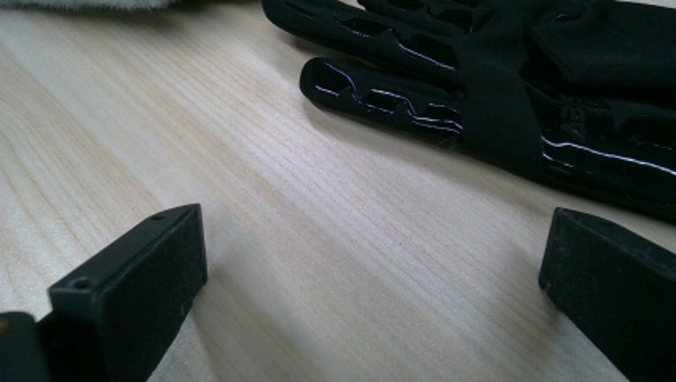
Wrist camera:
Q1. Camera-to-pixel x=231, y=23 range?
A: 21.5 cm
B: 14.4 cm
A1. B

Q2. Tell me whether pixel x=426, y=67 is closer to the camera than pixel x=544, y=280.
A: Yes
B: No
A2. B

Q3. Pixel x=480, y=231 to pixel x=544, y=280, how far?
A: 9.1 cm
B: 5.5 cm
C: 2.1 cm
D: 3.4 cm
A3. C

